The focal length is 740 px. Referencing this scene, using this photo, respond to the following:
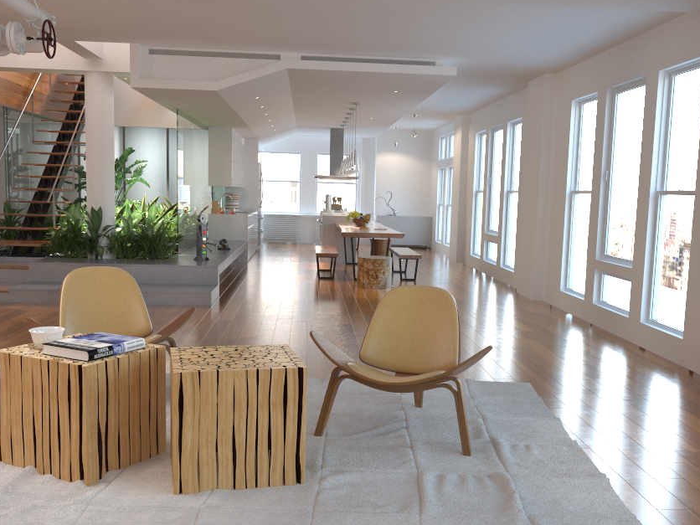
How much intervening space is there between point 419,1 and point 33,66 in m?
5.25

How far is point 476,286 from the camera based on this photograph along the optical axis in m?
10.3

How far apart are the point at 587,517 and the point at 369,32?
508cm

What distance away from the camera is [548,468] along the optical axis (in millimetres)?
3420

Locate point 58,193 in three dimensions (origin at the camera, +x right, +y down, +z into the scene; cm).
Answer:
(-400, -94, 1034)

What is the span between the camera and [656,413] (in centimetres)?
436

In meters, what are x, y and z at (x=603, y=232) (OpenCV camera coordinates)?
(2.53, -0.30, 7.37)

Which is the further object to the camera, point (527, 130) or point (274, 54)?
point (527, 130)

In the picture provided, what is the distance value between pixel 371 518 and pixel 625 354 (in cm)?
385

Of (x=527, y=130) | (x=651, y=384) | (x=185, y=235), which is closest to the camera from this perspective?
(x=651, y=384)

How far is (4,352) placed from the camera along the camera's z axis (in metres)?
3.29

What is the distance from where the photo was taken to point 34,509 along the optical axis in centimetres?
286

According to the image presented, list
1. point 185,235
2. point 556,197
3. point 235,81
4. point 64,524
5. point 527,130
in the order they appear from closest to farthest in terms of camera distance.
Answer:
1. point 64,524
2. point 235,81
3. point 556,197
4. point 527,130
5. point 185,235

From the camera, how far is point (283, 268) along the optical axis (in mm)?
12007

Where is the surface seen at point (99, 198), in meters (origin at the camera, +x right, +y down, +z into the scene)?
(-3.00, -0.77, 9.01)

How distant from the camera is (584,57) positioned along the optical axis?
25.2ft

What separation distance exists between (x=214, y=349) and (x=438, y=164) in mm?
13634

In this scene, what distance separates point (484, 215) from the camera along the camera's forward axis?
12145 mm

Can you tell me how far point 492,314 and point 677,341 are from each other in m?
2.42

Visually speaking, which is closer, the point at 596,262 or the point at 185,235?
the point at 596,262

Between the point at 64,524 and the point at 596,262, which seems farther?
the point at 596,262

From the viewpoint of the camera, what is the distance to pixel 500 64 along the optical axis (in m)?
8.24

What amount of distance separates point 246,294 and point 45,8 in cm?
383
